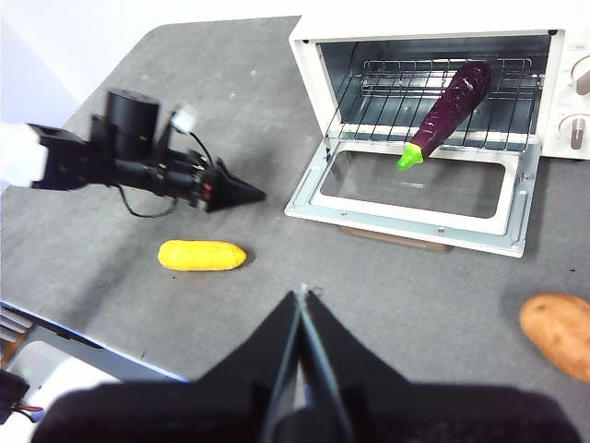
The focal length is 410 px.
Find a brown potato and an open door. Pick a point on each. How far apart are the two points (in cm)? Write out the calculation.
Brown potato: at (560, 333), depth ≈ 37.1 cm
Open door: at (415, 194), depth ≈ 56.7 cm
Difference across the image ≈ 15.6 cm
Depth difference = 56.7 - 37.1 = 19.6 cm
Distance = sqrt(difference across the image^2 + depth difference^2) = sqrt(15.6^2 + 19.6^2) = 25.1 cm
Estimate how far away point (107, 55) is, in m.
1.315
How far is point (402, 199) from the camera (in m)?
0.568
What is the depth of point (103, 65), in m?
1.369
